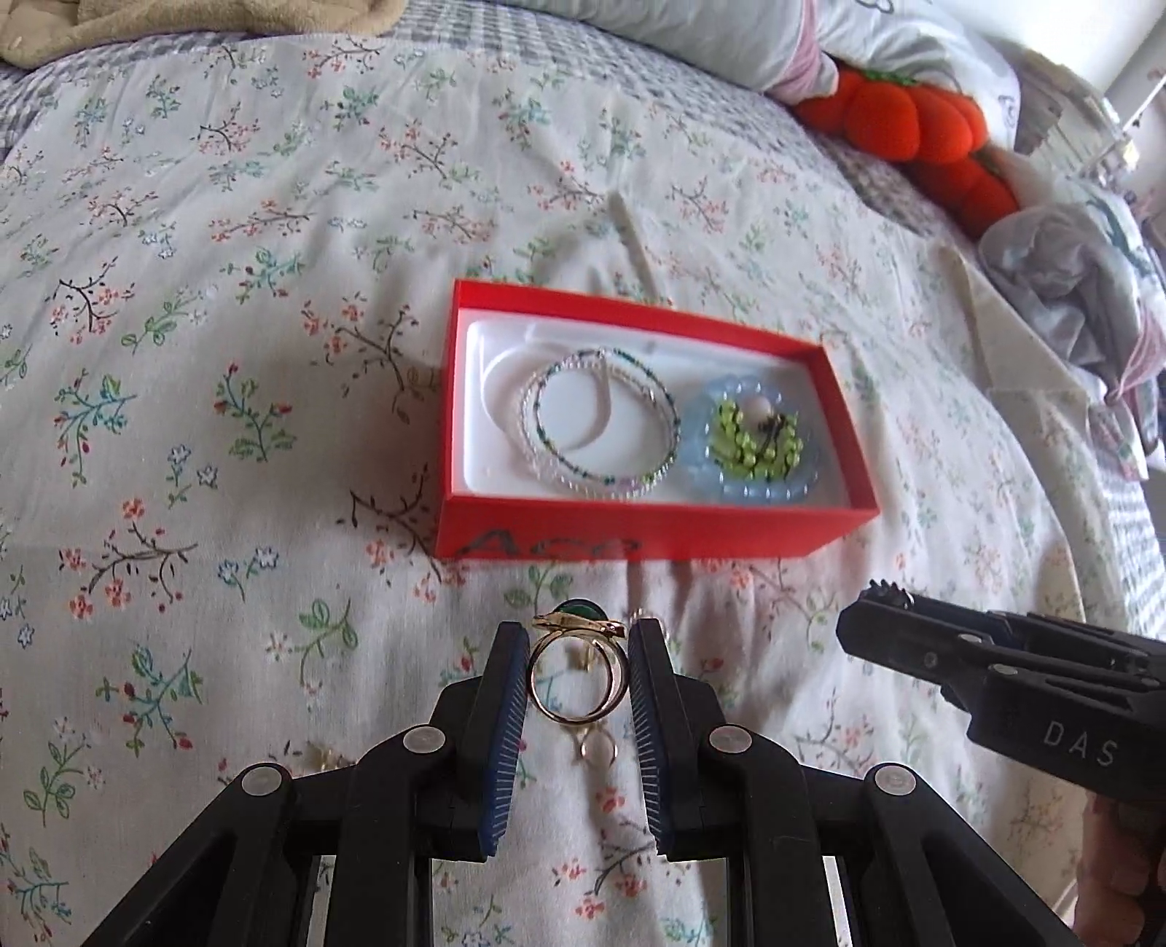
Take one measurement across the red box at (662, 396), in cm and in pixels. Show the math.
Physical size ≈ 10.6 cm
Edges: (656, 559), (666, 309)
Apparent size = √((666 − 656)² + (559 − 309)²) = 250 px
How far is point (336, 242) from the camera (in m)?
0.239
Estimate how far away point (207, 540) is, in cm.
15.8
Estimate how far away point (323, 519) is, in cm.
18.0
